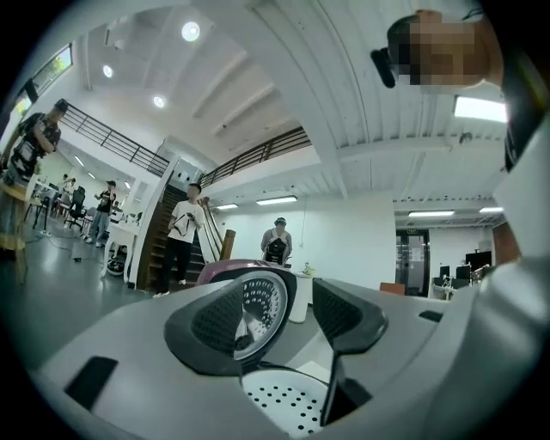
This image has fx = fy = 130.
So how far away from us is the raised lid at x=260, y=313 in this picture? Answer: 25.0 centimeters
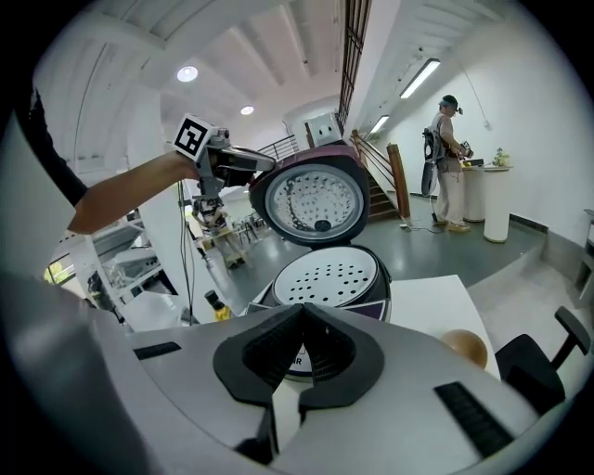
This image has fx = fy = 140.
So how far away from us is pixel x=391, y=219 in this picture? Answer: 232.4 centimeters
